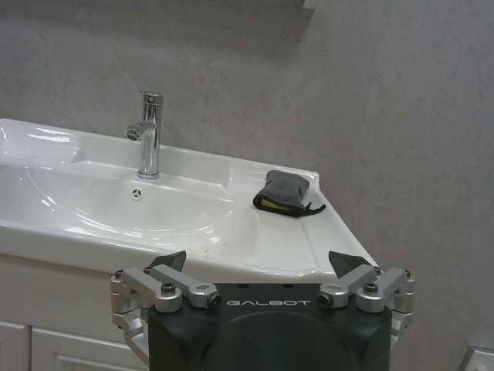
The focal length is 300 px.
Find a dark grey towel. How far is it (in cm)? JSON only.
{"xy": [282, 195], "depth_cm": 60.2}
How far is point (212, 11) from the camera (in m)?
0.680
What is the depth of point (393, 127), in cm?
72.4
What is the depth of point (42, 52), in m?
0.718
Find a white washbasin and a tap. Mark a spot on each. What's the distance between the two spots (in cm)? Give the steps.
White washbasin: pixel (78, 209), depth: about 64.0 cm
Tap: pixel (147, 131), depth: about 64.1 cm
Gap in the image plane: about 22.2 cm
Depth gap = 64.1 - 64.0 = 0.1 cm
Straight-line distance = sqrt(gap in the image plane^2 + depth gap^2) = sqrt(22.2^2 + 0.1^2) = 22.2 cm
